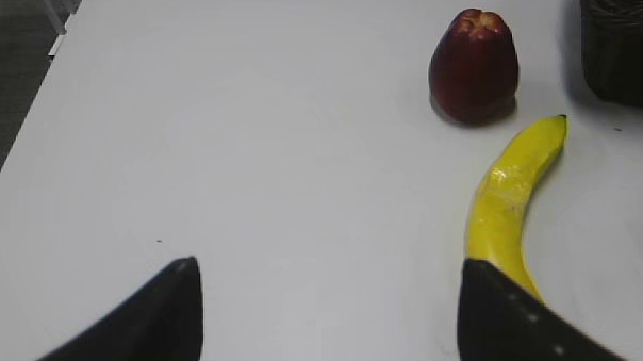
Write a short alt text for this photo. A red apple and a yellow banana on a white surface, seen from a gripper's camera.
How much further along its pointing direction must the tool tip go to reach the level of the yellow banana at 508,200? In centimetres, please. Around 21.7 centimeters.
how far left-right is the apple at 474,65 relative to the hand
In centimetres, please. Right: 11.6 centimeters.
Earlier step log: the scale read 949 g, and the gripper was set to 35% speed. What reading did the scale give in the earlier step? 949 g
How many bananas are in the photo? One banana
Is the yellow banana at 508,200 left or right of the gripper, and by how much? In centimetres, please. Right: 12.3 centimeters.
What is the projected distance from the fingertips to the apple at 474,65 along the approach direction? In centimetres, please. Around 30.5 centimeters.
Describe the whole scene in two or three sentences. A mostly empty white surface has a dark red apple and a yellow banana on its right side. Part of a dark object is visible in the top right corner. Two dark, blurry gripper fingers reach in from the bottom edge.
